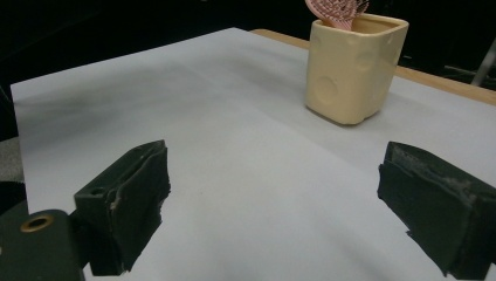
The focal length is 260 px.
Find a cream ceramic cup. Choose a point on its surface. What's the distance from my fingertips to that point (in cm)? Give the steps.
Where the fingertips would meet: pixel (267, 155), depth ≈ 11.2 cm
Cream ceramic cup: pixel (353, 56), depth ≈ 25.3 cm
Forward = object depth - fingertip depth = 25.3 - 11.2 = 14.1 cm
Right of the fingertips ≈ 9.7 cm
Down from the fingertips ≈ -9.0 cm
Total distance = √(forward² + right² + down²) = √(14.1² + 9.7² + (-9.0)²) = 19.3 cm
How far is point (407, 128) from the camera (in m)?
0.300
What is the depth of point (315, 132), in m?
0.303
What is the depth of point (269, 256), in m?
0.186
